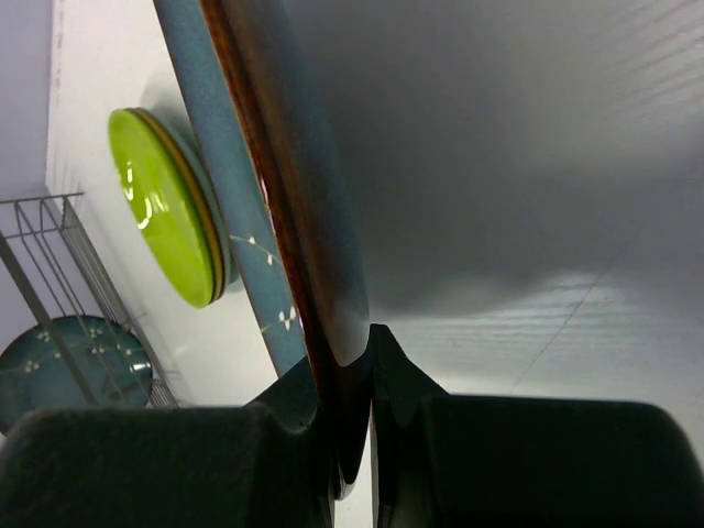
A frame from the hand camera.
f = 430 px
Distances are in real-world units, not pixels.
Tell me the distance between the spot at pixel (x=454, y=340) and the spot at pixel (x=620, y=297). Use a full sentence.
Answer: A string stretched from the spot at pixel (x=454, y=340) to the spot at pixel (x=620, y=297) would measure 7.3 cm.
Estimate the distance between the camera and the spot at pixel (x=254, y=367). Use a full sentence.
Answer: The image puts the spot at pixel (x=254, y=367) at a depth of 38.2 cm.
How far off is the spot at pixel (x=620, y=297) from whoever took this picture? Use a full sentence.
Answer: By my estimate, the spot at pixel (x=620, y=297) is 12.7 cm from the camera.
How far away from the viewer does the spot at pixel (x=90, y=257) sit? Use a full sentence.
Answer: The camera is separated from the spot at pixel (x=90, y=257) by 71.9 cm.
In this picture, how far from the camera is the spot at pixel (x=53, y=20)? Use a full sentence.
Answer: Measured from the camera, the spot at pixel (x=53, y=20) is 39.2 cm away.
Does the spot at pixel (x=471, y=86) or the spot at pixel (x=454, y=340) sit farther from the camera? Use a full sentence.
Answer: Between the spot at pixel (x=471, y=86) and the spot at pixel (x=454, y=340), the greater distance from the camera belongs to the spot at pixel (x=454, y=340).
